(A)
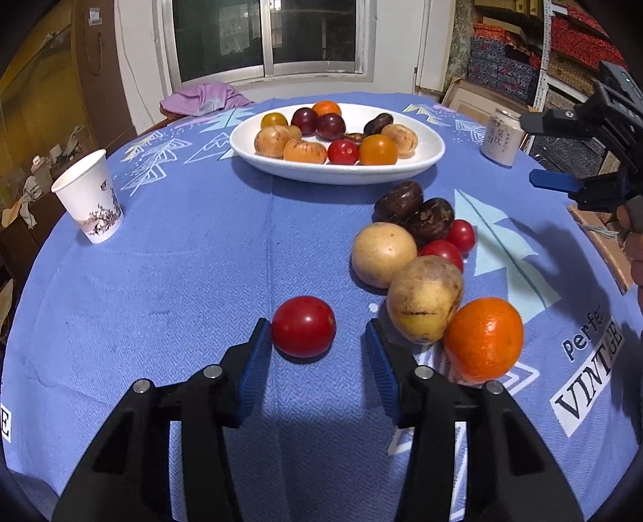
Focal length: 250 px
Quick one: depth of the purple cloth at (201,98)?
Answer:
Close to 31.3 in.
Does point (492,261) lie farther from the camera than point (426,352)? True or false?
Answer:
True
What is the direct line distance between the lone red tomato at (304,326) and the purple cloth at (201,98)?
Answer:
Roughly 44.4 in in a straight line.
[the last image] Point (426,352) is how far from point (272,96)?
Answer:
Best guess: 55.8 in.
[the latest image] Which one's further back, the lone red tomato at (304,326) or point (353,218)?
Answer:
Point (353,218) is deeper.
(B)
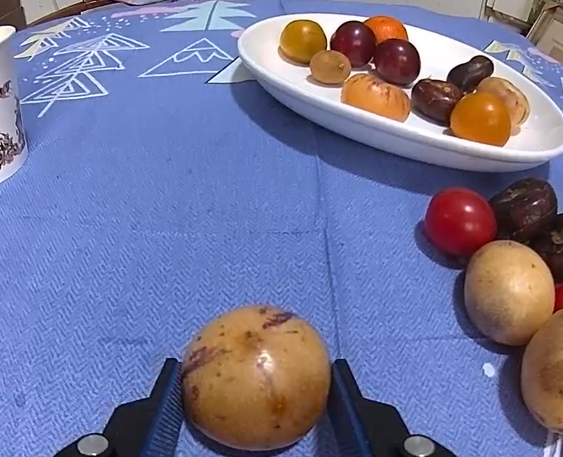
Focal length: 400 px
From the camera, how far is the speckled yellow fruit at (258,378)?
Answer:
Around 3.7 in.
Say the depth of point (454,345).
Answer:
Looks like 5.6 in.
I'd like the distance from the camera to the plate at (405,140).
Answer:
Roughly 7.5 in.
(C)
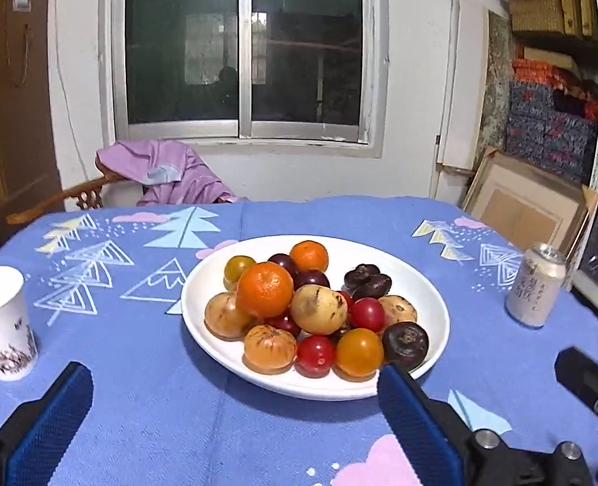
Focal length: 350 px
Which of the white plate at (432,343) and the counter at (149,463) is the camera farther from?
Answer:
the white plate
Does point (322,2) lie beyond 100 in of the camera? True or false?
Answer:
False
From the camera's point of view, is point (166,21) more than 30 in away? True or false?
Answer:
True
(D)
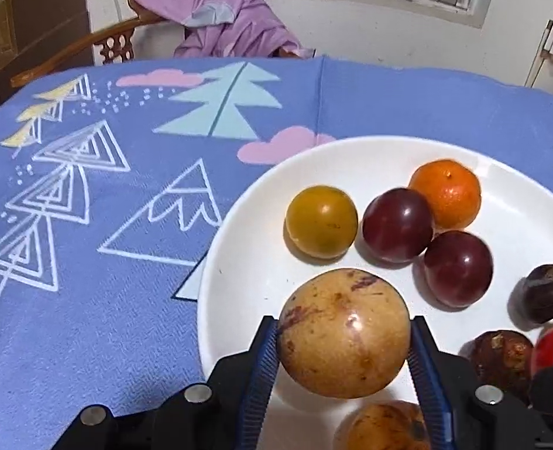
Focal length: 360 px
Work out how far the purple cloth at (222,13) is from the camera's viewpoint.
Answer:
Approximately 30.3 in.
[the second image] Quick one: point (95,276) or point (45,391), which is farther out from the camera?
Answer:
I'd go with point (95,276).
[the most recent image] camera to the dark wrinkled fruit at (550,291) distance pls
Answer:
5.7 in or so.
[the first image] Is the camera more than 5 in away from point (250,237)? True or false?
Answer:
True
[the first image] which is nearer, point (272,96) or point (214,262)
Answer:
Looks like point (214,262).
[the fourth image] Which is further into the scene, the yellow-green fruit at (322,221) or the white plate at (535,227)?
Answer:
The farther one is the white plate.
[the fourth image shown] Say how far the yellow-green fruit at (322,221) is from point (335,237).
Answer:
approx 0.4 in
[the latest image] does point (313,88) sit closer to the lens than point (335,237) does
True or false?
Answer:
False
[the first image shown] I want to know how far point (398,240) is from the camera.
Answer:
About 5.5 in from the camera.
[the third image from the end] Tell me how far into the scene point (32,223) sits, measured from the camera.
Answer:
Estimated at 6.7 in.
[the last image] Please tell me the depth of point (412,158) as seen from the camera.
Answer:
Estimated at 9.1 in.
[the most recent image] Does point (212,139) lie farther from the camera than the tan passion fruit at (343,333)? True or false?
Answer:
True
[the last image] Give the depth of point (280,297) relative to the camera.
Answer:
About 6.9 in.
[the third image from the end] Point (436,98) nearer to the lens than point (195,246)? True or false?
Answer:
False
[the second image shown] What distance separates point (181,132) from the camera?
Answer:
The depth is 9.2 in.
